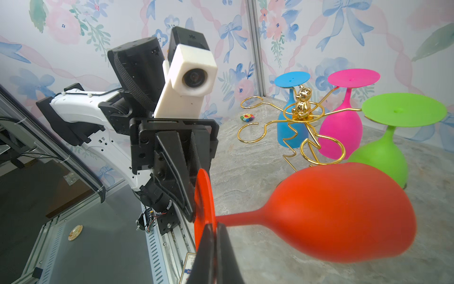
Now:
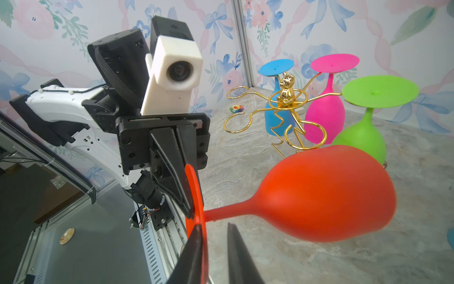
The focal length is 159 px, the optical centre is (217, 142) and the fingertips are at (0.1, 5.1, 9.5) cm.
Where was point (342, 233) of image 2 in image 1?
[356, 255]
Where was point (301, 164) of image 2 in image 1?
[315, 179]
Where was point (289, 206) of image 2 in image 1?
[300, 221]
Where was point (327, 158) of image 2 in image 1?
[343, 175]
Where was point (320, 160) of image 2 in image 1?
[335, 177]
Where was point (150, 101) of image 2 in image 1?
[163, 104]
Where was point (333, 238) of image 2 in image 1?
[346, 259]
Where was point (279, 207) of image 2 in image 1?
[289, 221]
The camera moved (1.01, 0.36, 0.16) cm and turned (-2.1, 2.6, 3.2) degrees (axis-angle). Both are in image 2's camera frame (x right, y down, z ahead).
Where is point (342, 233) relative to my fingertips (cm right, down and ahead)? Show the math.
Match in image 1: (356, 255)
Lens distortion: small
Corrected for the turn = (356, 255) rotated by (2.1, -2.6, -3.2) degrees = (346, 235)
Shift in x = 346 - 342 = 4 px, too small to triangulate
Depth by eye ~ 12.0 cm
Right of the camera ~ 9.5 cm
Down from the camera ~ 6.4 cm
Offset = (right, down, depth) - fingertips = (9.5, 6.4, 12.0) - (0.1, 5.1, 9.5) = (9.4, 1.3, 2.5) cm
Would closing now pinch that exact spot? no
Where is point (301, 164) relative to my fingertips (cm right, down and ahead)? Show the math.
Match in image 1: (315, 179)
Lens distortion: small
Corrected for the turn = (315, 179) rotated by (2.1, -2.6, -3.2) degrees = (306, 167)
Shift in x = 306 - 301 = 5 px, too small to triangulate
Depth by eye ~ 13.1 cm
Right of the camera = (x - centre x) * depth / focal length = (301 - 217) * 13.1 / 159 = 6.9 cm
Down from the camera = (y - centre y) * depth / focal length = (164 - 142) * 13.1 / 159 = 1.8 cm
Offset = (right, down, depth) - fingertips = (6.9, 1.8, 13.1) - (0.1, 5.1, 9.5) = (6.8, -3.3, 3.6) cm
Would closing now pinch that exact spot? no
